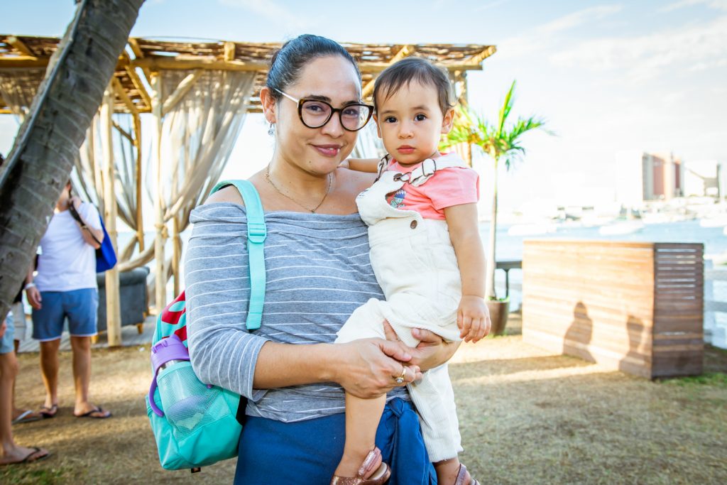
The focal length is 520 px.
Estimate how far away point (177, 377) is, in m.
1.173
